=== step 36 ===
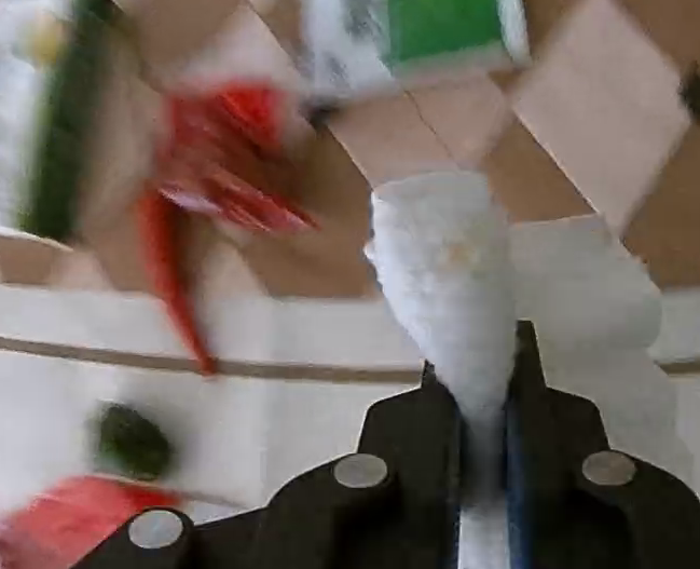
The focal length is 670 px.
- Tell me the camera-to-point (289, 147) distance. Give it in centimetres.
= 20.6
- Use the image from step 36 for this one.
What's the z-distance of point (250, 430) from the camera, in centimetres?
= 20.3
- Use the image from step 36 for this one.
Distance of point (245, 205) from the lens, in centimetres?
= 20.0
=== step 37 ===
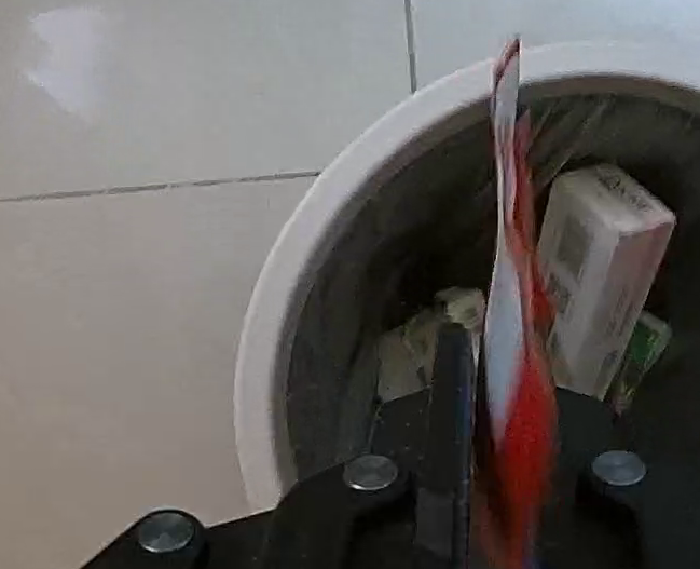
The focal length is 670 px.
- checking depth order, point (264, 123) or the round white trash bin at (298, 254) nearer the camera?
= round white trash bin at (298, 254)
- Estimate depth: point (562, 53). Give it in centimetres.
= 20.2
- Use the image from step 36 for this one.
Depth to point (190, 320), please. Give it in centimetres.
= 20.9
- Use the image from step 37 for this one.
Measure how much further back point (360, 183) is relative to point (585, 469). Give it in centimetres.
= 12.8
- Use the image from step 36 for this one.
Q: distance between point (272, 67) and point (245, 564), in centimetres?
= 17.2
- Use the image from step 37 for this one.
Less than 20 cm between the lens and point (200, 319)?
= Nope
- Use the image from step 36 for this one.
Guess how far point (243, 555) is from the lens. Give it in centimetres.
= 7.6
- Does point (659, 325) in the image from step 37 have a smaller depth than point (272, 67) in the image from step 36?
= Nope
